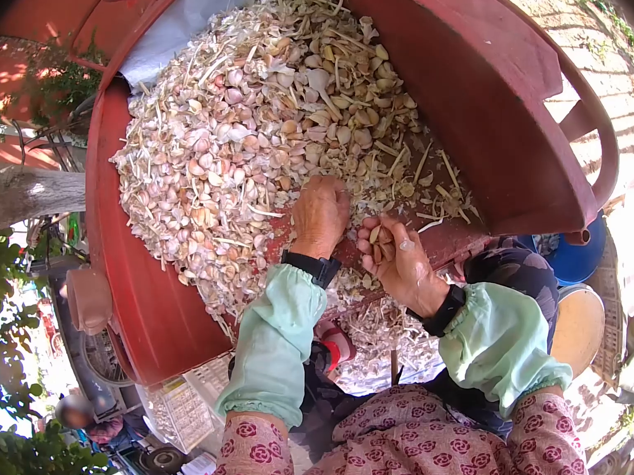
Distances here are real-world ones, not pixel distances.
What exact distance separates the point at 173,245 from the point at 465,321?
48.0 cm

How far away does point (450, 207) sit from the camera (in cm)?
32.9

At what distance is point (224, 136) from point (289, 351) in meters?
0.330

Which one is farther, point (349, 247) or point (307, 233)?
point (349, 247)

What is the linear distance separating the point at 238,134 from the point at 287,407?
38.8 cm

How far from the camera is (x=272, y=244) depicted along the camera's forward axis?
0.466 m

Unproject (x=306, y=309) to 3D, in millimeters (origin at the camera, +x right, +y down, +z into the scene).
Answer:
(-12, 85, 292)

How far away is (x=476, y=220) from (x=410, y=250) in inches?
5.38

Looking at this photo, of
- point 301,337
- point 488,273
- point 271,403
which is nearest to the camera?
point 271,403

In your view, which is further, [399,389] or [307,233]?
[399,389]

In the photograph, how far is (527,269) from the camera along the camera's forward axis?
0.244 meters

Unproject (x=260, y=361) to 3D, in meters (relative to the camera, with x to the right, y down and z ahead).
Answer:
(-0.064, 0.141, 0.262)

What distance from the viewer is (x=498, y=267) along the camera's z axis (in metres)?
0.294

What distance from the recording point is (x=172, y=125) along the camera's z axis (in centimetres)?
32.1

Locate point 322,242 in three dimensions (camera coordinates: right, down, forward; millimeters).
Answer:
(7, 6, 329)

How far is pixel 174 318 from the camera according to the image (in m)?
0.419

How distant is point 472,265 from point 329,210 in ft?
1.053

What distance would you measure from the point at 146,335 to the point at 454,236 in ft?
1.733

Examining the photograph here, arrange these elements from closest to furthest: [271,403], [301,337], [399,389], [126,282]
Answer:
[271,403] < [301,337] < [126,282] < [399,389]

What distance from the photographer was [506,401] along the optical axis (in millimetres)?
172

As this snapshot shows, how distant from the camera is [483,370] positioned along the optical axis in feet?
0.752

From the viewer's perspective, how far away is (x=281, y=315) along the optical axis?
27.5cm

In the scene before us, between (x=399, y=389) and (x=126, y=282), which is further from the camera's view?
(x=399, y=389)
